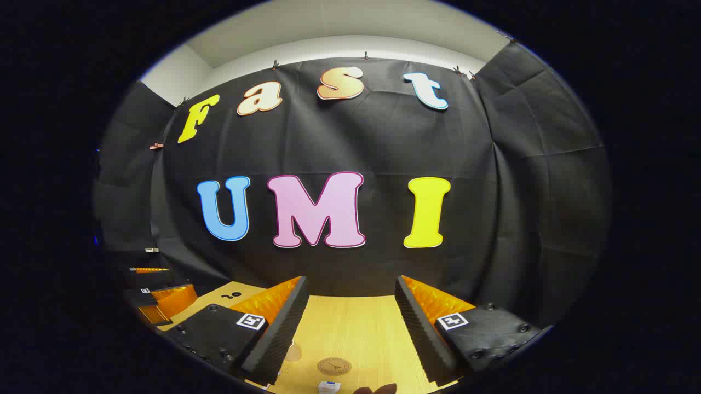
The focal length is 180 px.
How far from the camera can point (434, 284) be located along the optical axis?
2.141 feet

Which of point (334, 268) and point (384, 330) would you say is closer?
point (384, 330)

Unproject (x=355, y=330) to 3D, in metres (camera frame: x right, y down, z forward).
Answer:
(0.013, 0.493, 0.445)

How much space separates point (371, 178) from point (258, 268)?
0.656 metres

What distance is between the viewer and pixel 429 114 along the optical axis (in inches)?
23.19

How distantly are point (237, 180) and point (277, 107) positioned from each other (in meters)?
0.378

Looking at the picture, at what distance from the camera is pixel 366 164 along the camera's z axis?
61.0 centimetres

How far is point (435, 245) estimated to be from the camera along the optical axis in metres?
0.628

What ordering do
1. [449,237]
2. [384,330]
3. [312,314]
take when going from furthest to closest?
[449,237], [312,314], [384,330]

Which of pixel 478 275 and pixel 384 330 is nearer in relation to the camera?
pixel 384 330

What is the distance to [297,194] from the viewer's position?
615 millimetres

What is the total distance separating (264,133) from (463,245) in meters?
0.993

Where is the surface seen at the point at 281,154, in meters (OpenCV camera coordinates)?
(-0.265, -0.204, 0.607)

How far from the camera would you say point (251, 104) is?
1.943ft

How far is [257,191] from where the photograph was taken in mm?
619

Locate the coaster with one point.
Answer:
[334,366]

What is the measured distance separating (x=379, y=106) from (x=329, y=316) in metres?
0.941

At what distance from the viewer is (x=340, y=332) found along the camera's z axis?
1.415 ft
